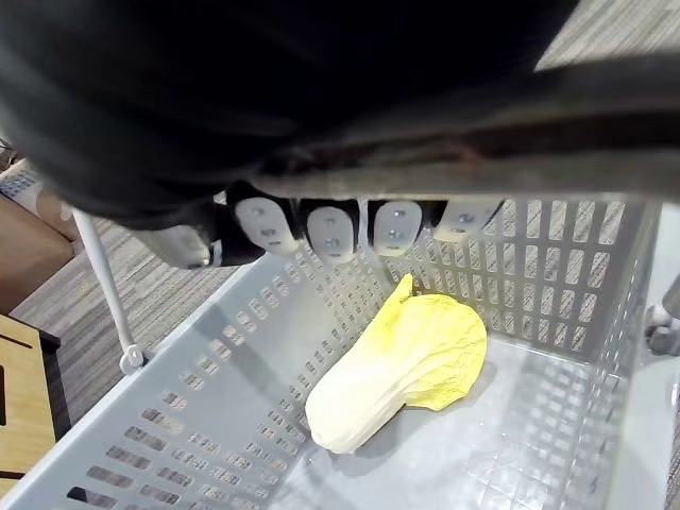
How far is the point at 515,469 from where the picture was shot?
0.24m

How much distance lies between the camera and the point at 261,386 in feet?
0.85

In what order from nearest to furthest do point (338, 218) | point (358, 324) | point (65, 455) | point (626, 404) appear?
point (338, 218)
point (626, 404)
point (65, 455)
point (358, 324)

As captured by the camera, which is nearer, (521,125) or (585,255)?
(521,125)

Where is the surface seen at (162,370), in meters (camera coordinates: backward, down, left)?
(-0.203, 0.065, 0.107)

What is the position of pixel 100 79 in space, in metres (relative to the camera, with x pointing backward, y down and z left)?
(-0.042, -0.025, 0.031)

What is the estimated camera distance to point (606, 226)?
0.617 feet

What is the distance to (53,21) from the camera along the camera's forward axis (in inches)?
1.48

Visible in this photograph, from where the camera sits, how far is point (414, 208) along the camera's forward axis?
0.273ft

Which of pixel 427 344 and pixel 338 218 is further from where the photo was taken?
pixel 427 344

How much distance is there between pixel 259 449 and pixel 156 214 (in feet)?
0.87

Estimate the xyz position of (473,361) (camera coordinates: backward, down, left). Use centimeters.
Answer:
(-28.1, 8.2, -12.3)

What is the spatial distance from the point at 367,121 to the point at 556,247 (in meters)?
0.22

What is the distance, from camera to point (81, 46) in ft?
0.13

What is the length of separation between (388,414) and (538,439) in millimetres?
114

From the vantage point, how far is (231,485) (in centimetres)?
26.0

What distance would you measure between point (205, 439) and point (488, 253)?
25.3 centimetres

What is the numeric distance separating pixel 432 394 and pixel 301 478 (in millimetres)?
143

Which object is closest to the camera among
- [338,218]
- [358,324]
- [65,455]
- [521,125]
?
[521,125]

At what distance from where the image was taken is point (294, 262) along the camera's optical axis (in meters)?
0.26

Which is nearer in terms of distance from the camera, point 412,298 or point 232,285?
point 232,285

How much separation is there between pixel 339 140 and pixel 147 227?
0.164 feet

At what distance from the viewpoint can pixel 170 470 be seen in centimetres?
22.1
